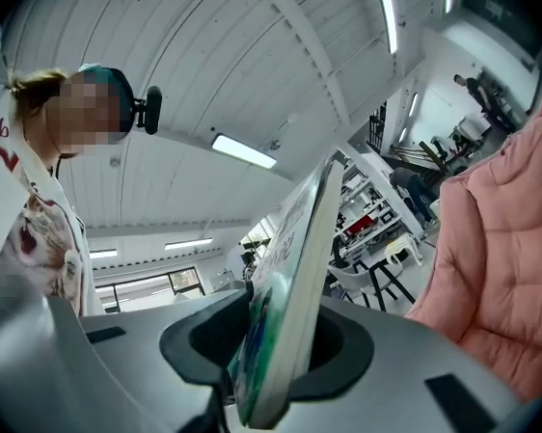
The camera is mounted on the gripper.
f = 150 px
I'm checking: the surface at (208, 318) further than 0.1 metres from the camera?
no

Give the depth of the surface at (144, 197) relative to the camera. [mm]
1950 millimetres

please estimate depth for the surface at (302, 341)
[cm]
5.5 centimetres

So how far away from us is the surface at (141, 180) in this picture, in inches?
68.0 inches

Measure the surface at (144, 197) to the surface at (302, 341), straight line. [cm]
287.0 centimetres

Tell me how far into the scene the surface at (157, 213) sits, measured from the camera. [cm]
242.5 centimetres

